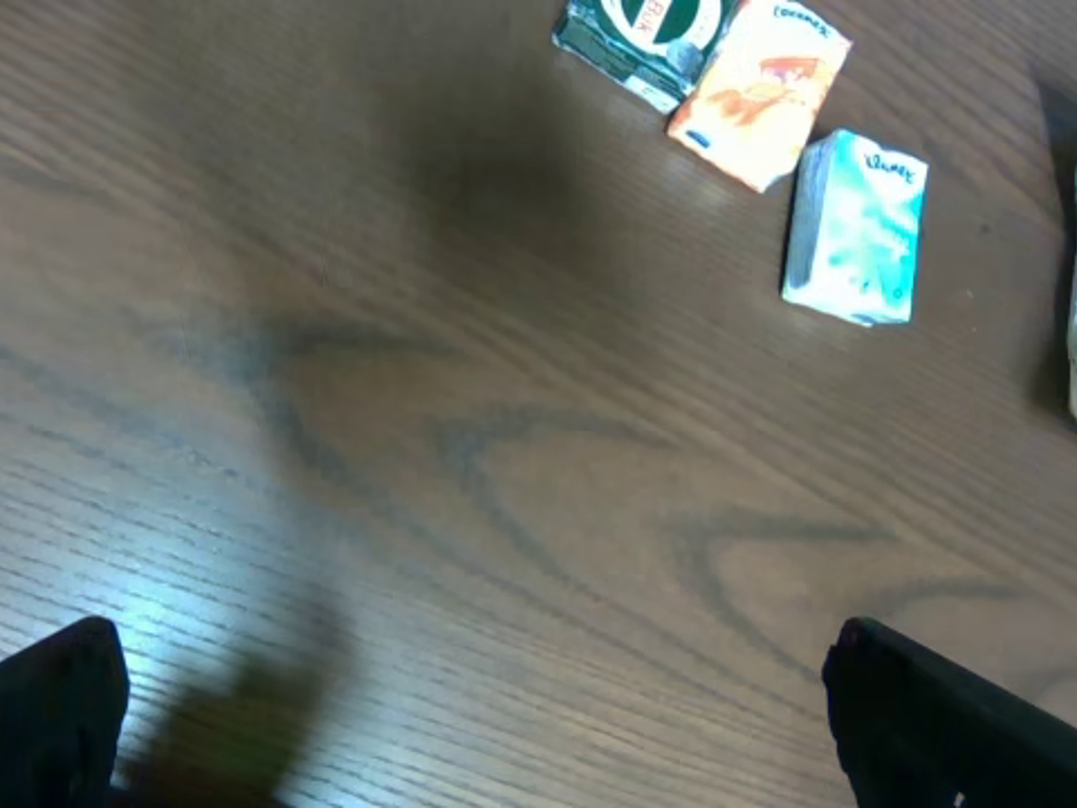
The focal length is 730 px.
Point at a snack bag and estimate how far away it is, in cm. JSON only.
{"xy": [746, 115], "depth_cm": 30.1}
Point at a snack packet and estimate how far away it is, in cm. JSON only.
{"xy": [851, 268], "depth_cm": 30.7}
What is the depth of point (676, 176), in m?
0.318
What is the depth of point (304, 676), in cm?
26.6
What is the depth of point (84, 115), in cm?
25.8
